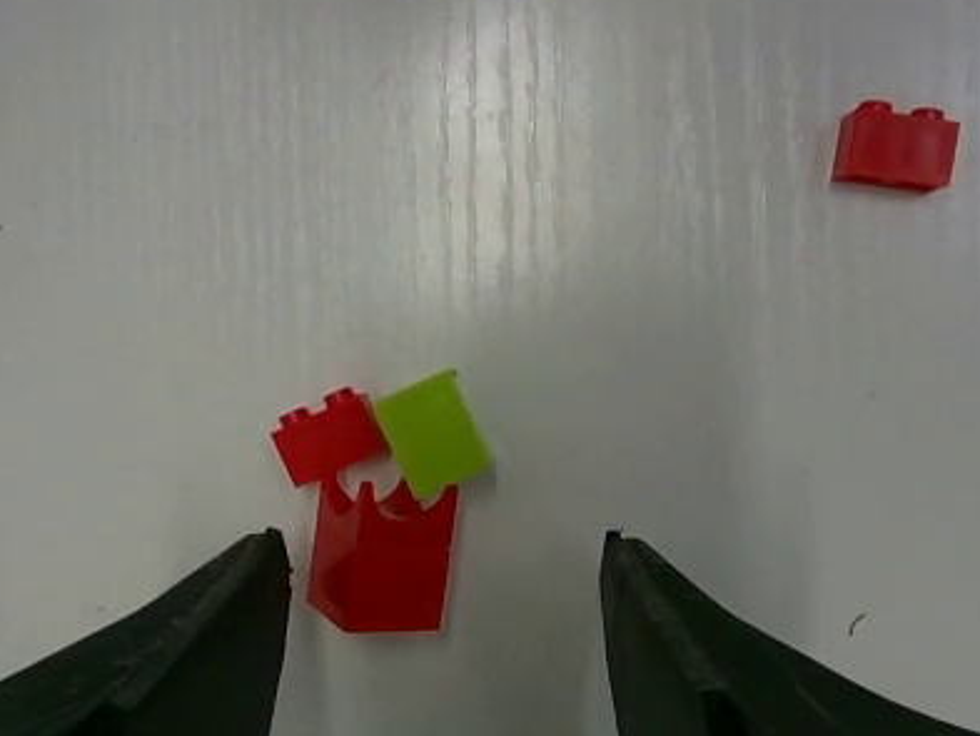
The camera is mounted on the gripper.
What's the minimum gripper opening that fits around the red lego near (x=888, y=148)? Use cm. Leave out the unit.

1.0

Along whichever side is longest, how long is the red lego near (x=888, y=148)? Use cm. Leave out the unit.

1.7

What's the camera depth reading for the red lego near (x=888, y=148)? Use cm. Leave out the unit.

14.7

